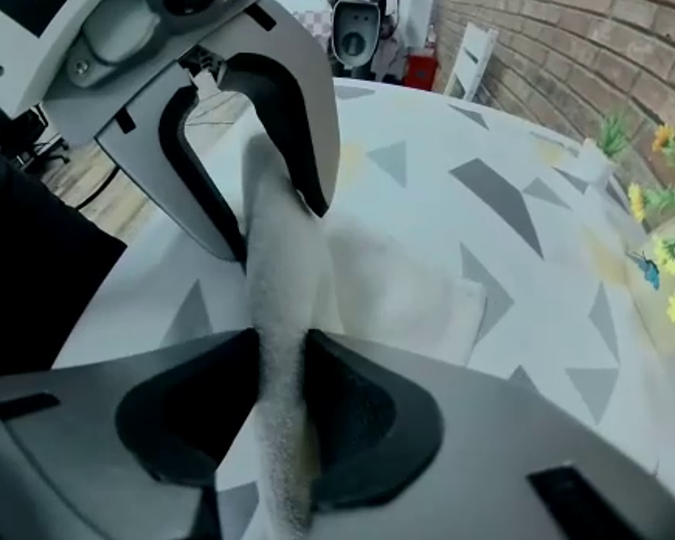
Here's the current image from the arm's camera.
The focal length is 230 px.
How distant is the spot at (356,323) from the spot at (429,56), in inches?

~79.0in

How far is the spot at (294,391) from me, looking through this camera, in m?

~0.109m

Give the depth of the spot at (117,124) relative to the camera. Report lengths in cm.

~5.4cm

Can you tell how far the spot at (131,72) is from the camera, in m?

~0.044m

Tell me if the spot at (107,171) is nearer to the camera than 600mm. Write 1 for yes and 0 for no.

0

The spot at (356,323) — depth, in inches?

~5.7in

